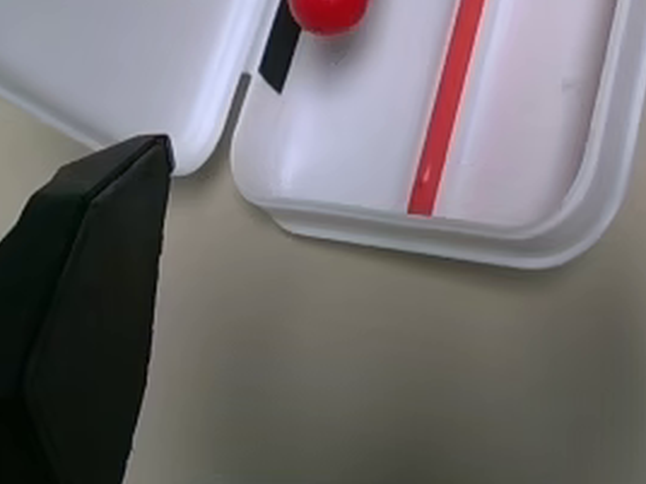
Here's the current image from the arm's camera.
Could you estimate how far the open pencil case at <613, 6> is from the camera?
21.2 centimeters
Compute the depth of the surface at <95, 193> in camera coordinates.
10.4 centimeters
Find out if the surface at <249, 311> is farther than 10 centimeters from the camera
Yes
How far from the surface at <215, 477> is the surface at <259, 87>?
8.5 centimeters
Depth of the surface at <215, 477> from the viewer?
20.3 centimeters
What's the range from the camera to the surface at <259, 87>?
21.7 centimeters
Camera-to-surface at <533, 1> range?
21.7 centimeters
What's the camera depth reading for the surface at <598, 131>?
20.0 centimeters
